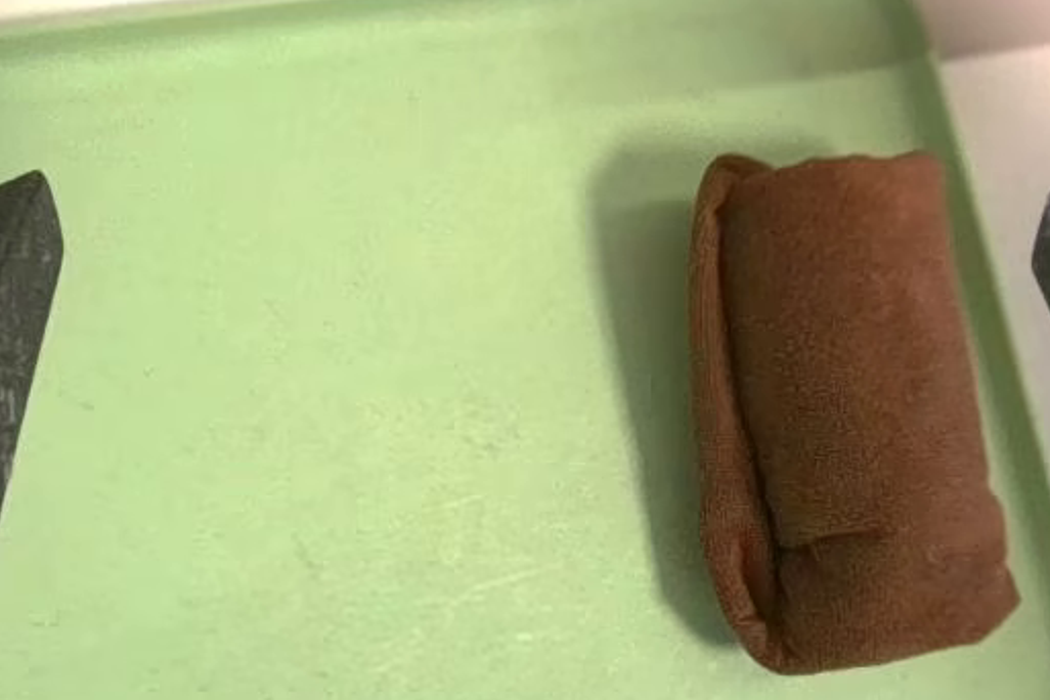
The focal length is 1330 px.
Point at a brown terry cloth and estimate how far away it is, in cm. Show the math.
Location: (850, 512)
Edges: (789, 168), (877, 662)
Size in the image = √((877 − 789)² + (662 − 168)²) = 502 px
Physical size ≈ 12.4 cm
Distance from the camera = focal length × physical size ÷ size in the image = 1330 × 12.4 ÷ 502 = 32.9 cm
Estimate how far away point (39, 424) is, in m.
0.319
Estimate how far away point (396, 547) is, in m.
0.339
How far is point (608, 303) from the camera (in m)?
0.371
